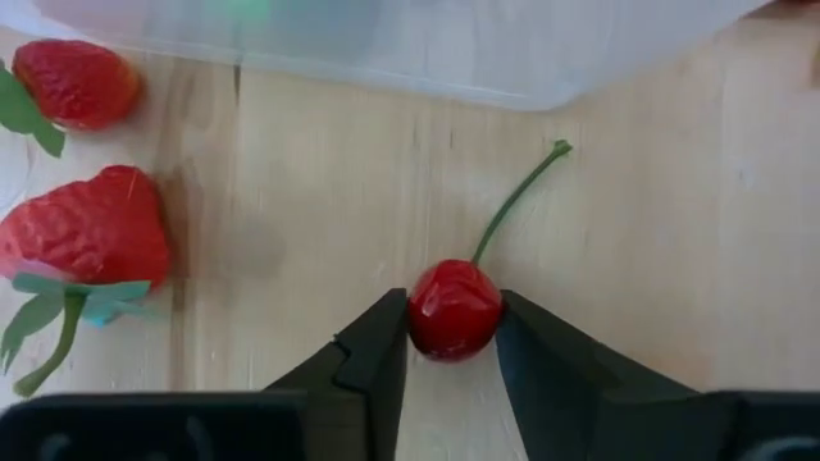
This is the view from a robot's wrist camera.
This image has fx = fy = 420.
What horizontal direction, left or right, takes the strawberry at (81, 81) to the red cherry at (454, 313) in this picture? right
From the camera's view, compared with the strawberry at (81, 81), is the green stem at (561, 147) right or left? right
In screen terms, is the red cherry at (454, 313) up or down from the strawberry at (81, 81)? down
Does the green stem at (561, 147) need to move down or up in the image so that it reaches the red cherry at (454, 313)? down
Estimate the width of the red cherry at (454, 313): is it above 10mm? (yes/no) yes
